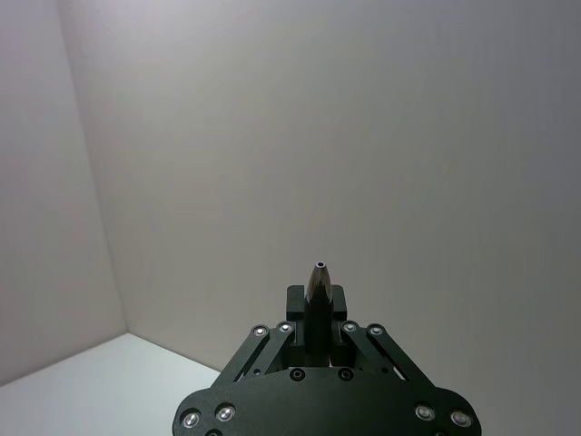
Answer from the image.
If I'm looking through this camera, how far away is the spot at (286, 38)? 410 mm
Say which is more distant from the camera: the spot at (537, 236) or the spot at (74, 151). The spot at (74, 151)
farther from camera: the spot at (525, 44) than the spot at (330, 52)? No
Is the gap between the camera and the spot at (556, 102) smaller than 200 mm? No
